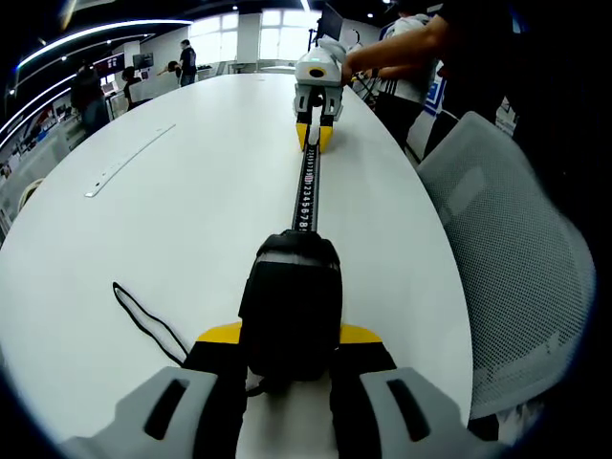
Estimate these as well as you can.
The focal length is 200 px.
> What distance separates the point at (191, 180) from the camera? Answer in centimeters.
24.8 cm
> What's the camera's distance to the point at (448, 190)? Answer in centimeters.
27.7 cm
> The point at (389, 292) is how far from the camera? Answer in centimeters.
17.3 cm
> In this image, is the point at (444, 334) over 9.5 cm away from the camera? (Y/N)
Y
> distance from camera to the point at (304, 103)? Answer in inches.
11.8 in
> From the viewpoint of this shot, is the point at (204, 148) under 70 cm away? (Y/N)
Y
